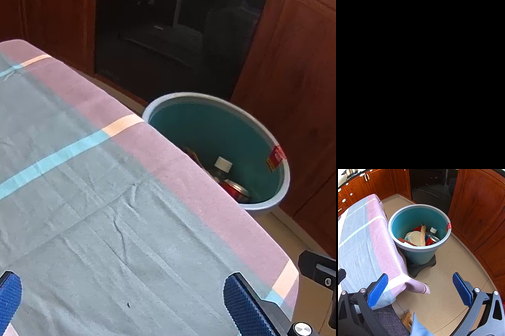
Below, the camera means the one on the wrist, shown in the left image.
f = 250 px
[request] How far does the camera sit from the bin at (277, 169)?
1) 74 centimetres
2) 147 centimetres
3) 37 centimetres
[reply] 3
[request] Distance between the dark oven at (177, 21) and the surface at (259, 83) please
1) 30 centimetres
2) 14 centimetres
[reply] 1
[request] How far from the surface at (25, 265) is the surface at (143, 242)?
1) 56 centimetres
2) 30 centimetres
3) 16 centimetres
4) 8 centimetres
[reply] 4
